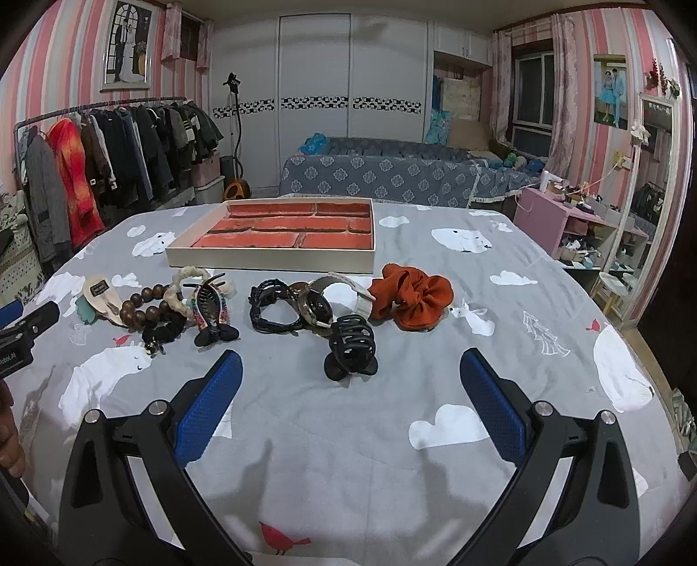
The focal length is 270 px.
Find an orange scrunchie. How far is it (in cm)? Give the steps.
Pixel: (419, 295)
Edge pixels: (370, 286), (442, 309)
Span in the image = √((442 - 370)² + (309 - 286)²) = 76 px
Physical span ≈ 8.1 cm
Depth = focal length · physical span / span in the image = 270 · 8.1 / 76 = 28.8 cm
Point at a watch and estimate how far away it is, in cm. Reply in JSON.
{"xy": [308, 303], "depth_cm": 27.4}
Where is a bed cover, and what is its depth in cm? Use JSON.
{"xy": [386, 468], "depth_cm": 15.0}
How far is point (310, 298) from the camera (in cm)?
27.8
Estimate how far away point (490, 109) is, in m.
2.818
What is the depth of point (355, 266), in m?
0.361
